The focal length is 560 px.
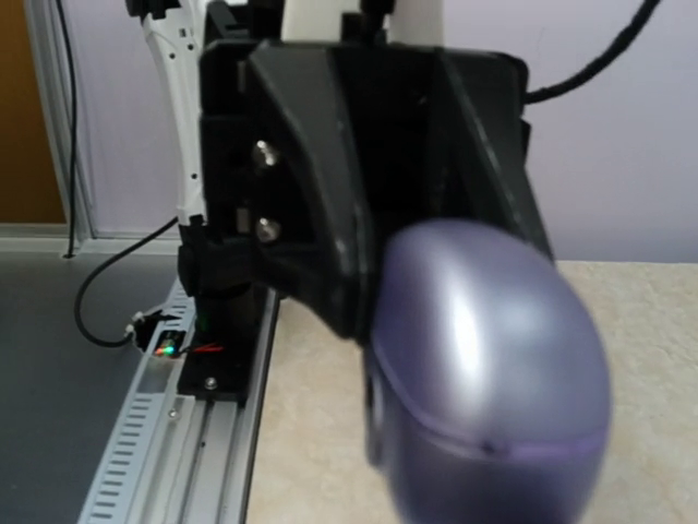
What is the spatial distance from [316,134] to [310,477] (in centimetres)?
39.5

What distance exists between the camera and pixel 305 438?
0.48 m

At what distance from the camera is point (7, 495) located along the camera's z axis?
0.41 m

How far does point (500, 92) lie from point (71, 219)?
72.9 centimetres

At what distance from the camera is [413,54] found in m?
0.14

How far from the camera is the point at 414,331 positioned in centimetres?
6.7

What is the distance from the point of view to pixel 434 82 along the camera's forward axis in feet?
0.47

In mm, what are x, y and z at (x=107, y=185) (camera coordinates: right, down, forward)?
(-334, -109, 749)

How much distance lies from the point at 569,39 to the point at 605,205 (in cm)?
25.2

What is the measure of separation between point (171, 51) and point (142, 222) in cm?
38.1

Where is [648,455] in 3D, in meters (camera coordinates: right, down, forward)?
(0.282, 0.179, 0.461)

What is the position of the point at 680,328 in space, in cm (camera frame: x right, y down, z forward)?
(41.6, 8.1, 62.4)

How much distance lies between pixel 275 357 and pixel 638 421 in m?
0.37

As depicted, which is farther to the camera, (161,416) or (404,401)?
(161,416)

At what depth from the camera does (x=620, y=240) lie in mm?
797

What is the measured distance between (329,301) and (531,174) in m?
0.71

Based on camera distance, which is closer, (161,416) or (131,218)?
(161,416)

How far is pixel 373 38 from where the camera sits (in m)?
0.16

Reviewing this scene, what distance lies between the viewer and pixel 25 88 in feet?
2.27

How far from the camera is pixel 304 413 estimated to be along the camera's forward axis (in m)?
0.51

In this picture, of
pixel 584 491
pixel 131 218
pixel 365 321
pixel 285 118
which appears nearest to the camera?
pixel 584 491

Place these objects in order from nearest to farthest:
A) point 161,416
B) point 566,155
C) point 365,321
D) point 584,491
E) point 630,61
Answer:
point 584,491 < point 365,321 < point 161,416 < point 630,61 < point 566,155

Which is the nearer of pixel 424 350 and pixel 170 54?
pixel 424 350
